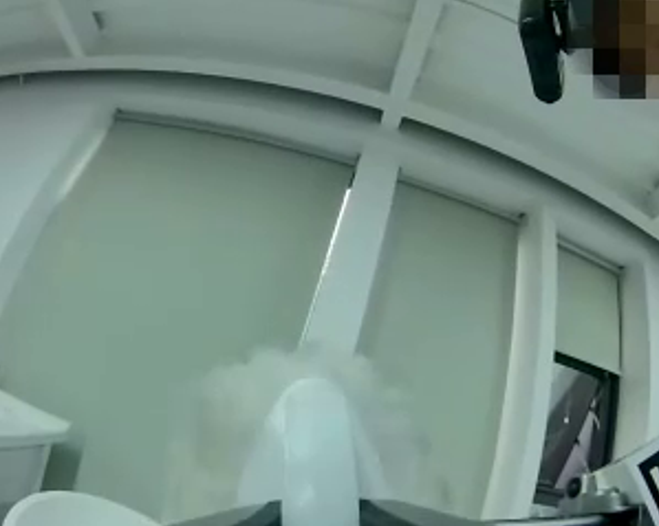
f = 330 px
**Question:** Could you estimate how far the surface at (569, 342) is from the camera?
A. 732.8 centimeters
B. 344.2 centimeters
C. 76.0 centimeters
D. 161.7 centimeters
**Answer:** D. 161.7 centimeters

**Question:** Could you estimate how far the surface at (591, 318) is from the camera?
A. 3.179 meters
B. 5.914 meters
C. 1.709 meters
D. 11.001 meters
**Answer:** C. 1.709 meters

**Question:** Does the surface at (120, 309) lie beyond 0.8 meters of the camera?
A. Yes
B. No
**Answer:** A. Yes

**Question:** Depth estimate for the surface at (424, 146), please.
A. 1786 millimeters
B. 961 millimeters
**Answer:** A. 1786 millimeters

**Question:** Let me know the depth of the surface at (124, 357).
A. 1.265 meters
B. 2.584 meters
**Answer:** A. 1.265 meters

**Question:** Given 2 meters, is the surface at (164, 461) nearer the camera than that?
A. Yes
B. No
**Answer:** A. Yes

